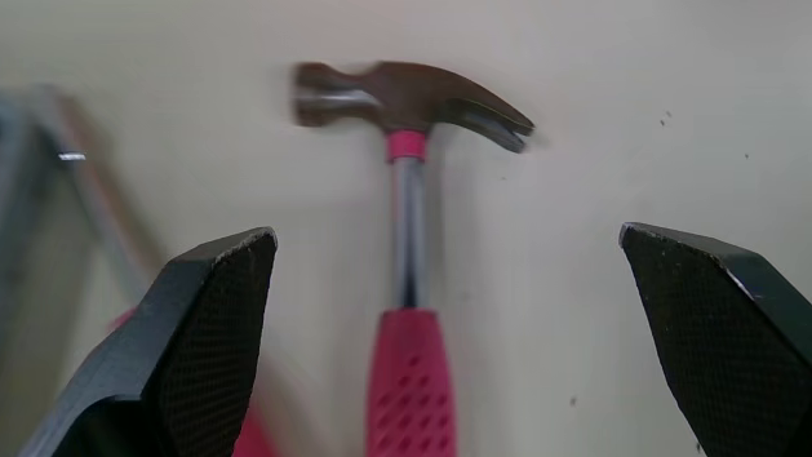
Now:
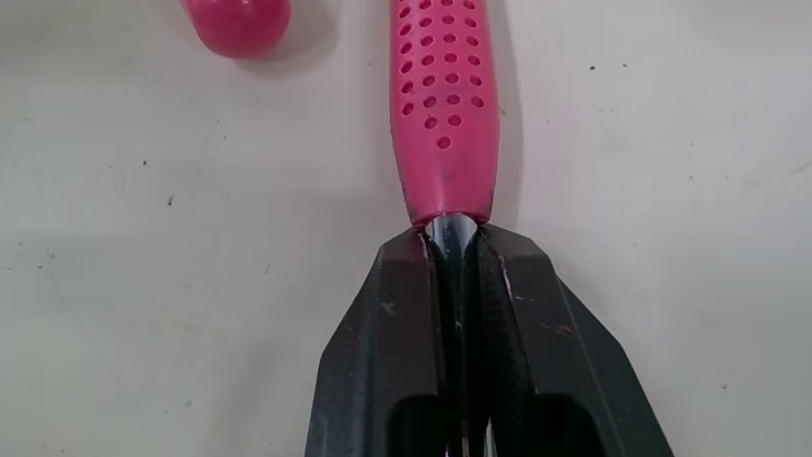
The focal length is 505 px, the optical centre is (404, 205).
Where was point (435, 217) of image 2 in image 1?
out of view
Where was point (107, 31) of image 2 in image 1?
out of view
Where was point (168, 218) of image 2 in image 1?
out of view
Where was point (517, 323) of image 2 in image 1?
on the gripper
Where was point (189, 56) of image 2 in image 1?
out of view
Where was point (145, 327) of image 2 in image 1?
out of view
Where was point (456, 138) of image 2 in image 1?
out of view
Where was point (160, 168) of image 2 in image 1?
out of view
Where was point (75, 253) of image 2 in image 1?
out of view
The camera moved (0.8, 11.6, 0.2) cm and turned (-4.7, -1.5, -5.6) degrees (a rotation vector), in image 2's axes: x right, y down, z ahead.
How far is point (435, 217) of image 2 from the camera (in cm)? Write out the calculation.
Same point in image 1: out of view, so can't triangulate
Depth by eye ≈ 9.2 cm
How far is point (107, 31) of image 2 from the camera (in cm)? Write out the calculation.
Same point in image 1: out of view, so can't triangulate
Depth by eye ≈ 11.0 cm
